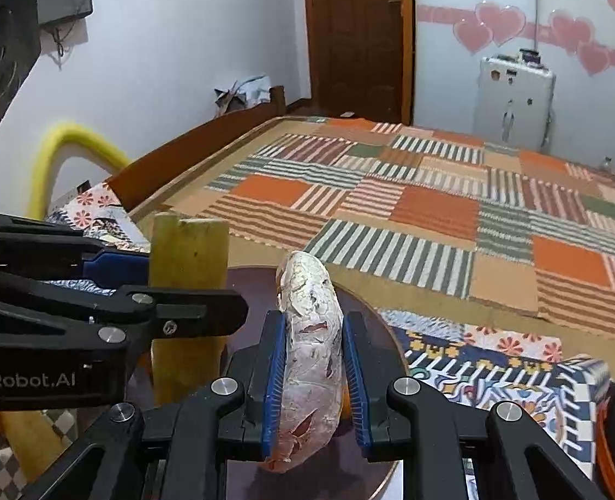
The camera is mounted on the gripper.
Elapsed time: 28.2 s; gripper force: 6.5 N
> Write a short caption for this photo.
Robot grippers over a patchwork-covered table
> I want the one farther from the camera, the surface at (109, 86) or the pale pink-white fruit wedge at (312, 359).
The surface at (109, 86).
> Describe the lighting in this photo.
Bright and fairly even
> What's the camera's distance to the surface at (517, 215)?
65.4 cm.
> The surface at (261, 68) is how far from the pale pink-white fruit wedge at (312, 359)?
242.4 cm.
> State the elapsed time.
The elapsed time is 28.2 s.
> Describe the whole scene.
A gripper with dark blue fingers holds a mottled pinkish-white object over a dark round plate. At the left, another black gripper is next to a yellowish block. The table is covered with a colorful patchwork-patterned cloth, and there are pale walls with pink heart decorations in the background.
